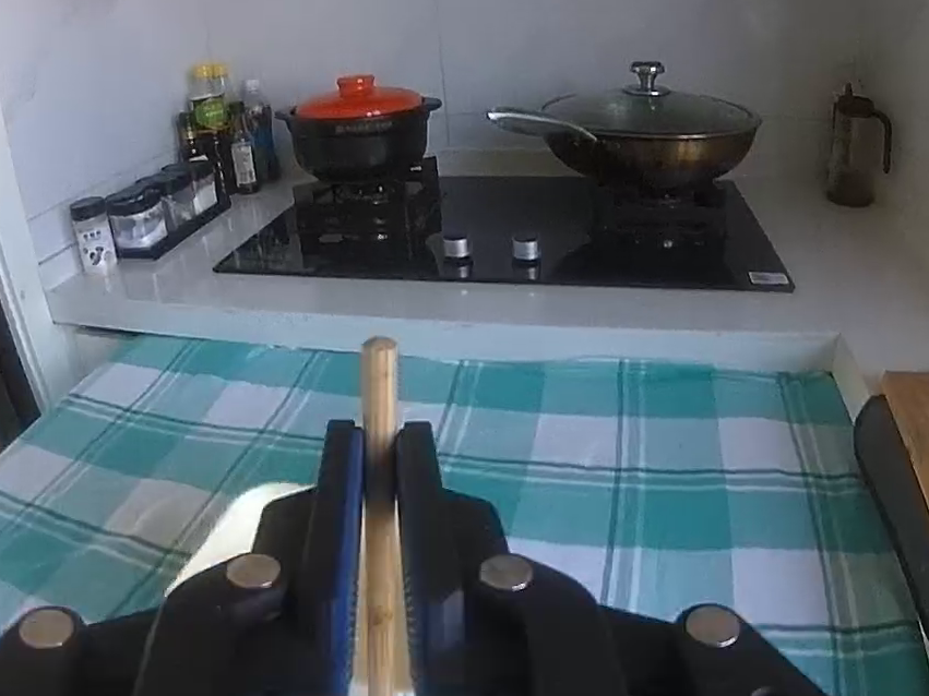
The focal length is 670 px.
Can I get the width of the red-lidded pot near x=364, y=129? ~20.3 centimetres
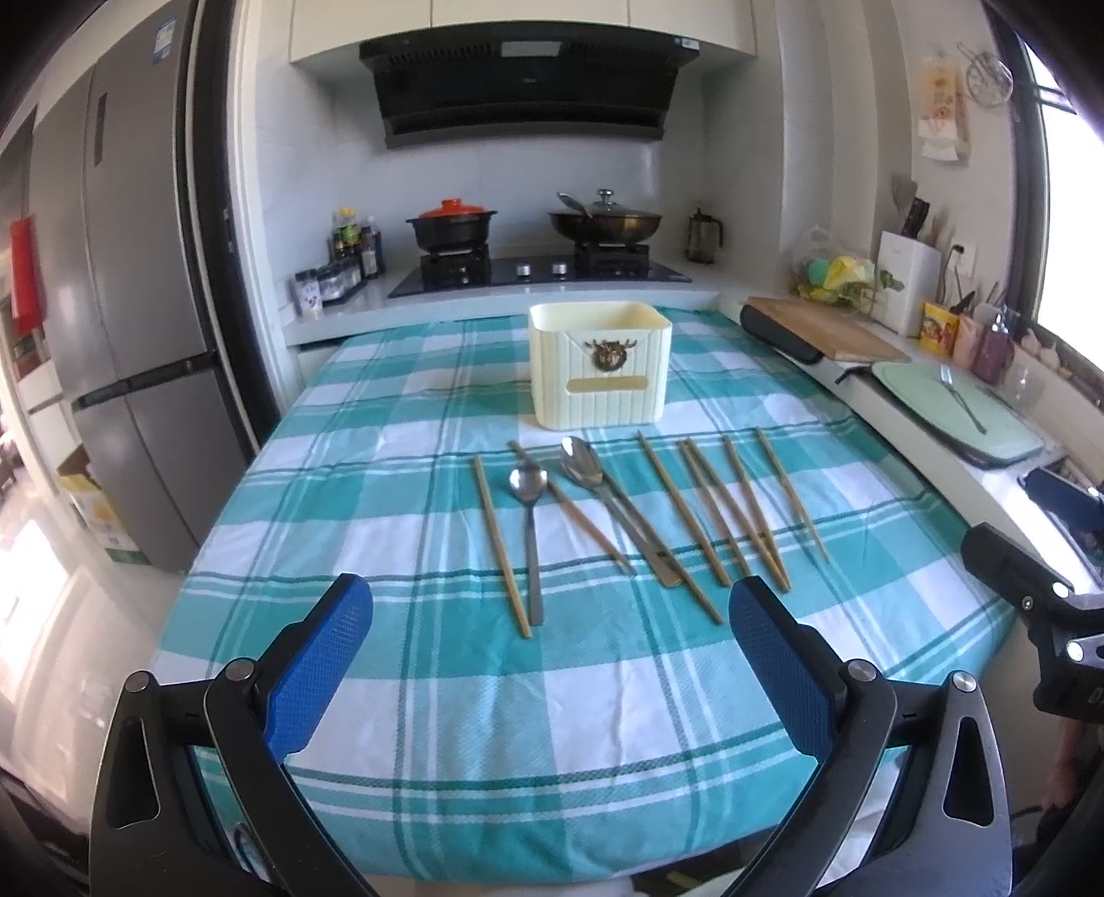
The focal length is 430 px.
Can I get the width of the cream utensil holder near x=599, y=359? ~15.9 centimetres
